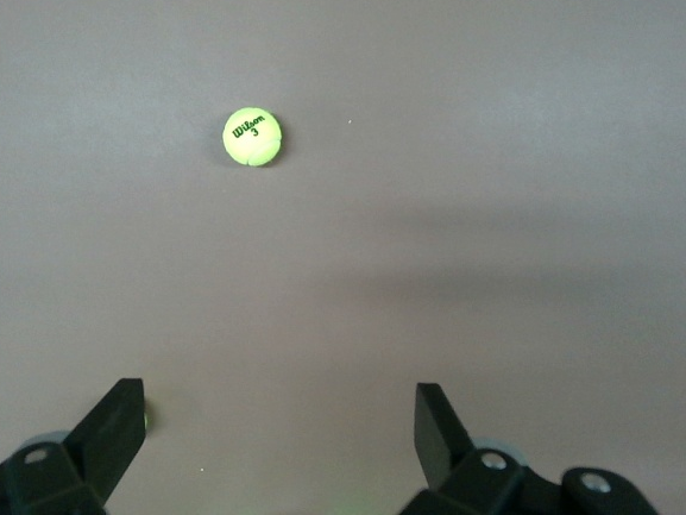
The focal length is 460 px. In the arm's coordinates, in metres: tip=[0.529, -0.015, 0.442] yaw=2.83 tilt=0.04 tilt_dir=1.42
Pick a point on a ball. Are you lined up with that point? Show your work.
Ball: at (251, 131)
Going straight down, the gripper lands at: (299, 239)
Error right in the image ≈ -0.051 m
Error up in the image ≈ 0.134 m
Image right, in the arm's axes = (cos(yaw), sin(yaw)) = (cos(2.83), sin(2.83)) = (-0.952, 0.307)
Image up, in the arm's axes = (-sin(yaw), cos(yaw)) = (-0.307, -0.952)
Move = error right * image right + error up * image up = -0.051 * (-0.952, 0.307) + 0.134 * (-0.307, -0.952) = (0.007, -0.143) m
Target = tip + move = (0.529, -0.015) + (0.007, -0.143) = (0.536, -0.158) m
Length of the move = sqrt(0.007^2 + (-0.143)^2) = 0.143 m
Lined up (within 0.02 m)? 0.143 >= 0.02, so no
